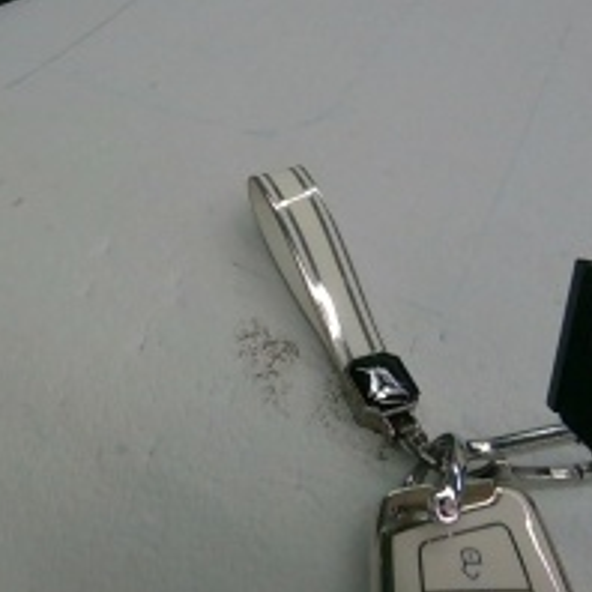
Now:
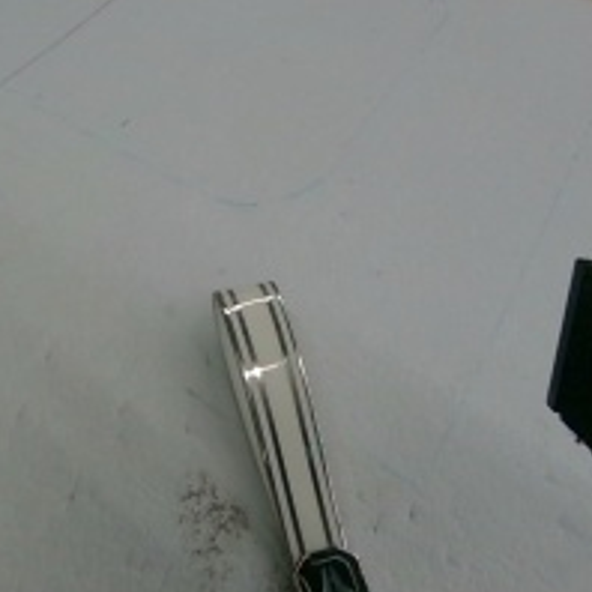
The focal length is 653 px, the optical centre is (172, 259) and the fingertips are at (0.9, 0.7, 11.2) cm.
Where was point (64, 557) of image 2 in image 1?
[141, 389]
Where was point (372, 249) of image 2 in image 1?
[379, 155]
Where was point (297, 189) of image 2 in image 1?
[308, 119]
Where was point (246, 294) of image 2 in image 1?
[279, 174]
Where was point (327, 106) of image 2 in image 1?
[326, 61]
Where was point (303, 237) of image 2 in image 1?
[318, 151]
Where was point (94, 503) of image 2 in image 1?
[162, 349]
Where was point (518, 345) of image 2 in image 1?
[516, 212]
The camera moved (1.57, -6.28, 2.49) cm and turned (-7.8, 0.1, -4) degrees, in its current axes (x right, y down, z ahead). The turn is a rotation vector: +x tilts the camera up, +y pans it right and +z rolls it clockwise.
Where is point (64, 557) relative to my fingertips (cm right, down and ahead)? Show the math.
Same point in image 1: (141, 389)
Lens distortion: small
Corrected for the turn = (141, 389) rotated by (7.8, -0.1, 4) degrees = (135, 296)
Shift in y = 296 − 557 = -261 px
Pixels from centre = 296 − 259 = 37 px
Depth = (focal length × move down − pixels from centre × move ahead) ÷ shift = (653 × (-6.28) − 37 × 2.49) ÷ (-261) = (-4100.84 − 92.13) ÷ (-261) = -4192.97 ÷ (-261) = 16.1 cm
Right of the camera = (x − centre x) × depth ÷ focal length = (64 − 172) × 16.1 ÷ 653 = -2.7 cm
Down from the camera = (y − centre y) × depth ÷ focal length = (557 − 259) × 16.1 ÷ 653 = 7.3 cm
Offset = (right, down, depth) − fingertips = (-2.7, 7.3, 16.1) − (0.9, 0.7, 11.2) = (-3.6, 6.6, 4.9) cm
If I closed now, would that point be between the fingertips? no
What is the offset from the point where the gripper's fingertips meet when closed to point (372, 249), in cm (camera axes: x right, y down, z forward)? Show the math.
Same point in image 1: (379, 155)
Lens distortion: small
Corrected for the turn = (379, 155) rotated by (7.8, -0.1, 4) degrees = (394, 77)
Shift in y = 77 − 249 = -172 px
Pixels from centre = 77 − 259 = -182 px
Depth = (focal length × move down − pixels from centre × move ahead) ÷ shift = (653 × (-6.28) − (-182) × 2.49) ÷ (-172) = (-4100.84 − (-453.18)) ÷ (-172) = -3647.66 ÷ (-172) = 21.2 cm
Right of the camera = (x − centre x) × depth ÷ focal length = (372 − 172) × 21.2 ÷ 653 = 6.5 cm
Down from the camera = (y − centre y) × depth ÷ focal length = (249 − 259) × 21.2 ÷ 653 = -0.3 cm
Offset = (right, down, depth) − fingertips = (6.5, -0.3, 21.2) − (0.9, 0.7, 11.2) = (5.6, -1.0, 10.0) cm
If I closed now, would that point be between the fingertips? no
